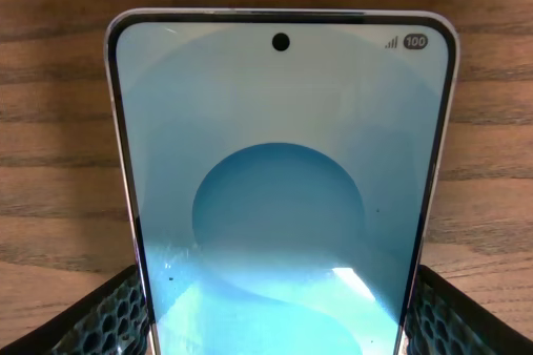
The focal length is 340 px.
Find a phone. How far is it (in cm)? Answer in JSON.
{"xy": [283, 103], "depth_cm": 6.9}
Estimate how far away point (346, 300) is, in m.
0.087
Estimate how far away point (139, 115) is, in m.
0.070
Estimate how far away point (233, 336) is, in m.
0.092
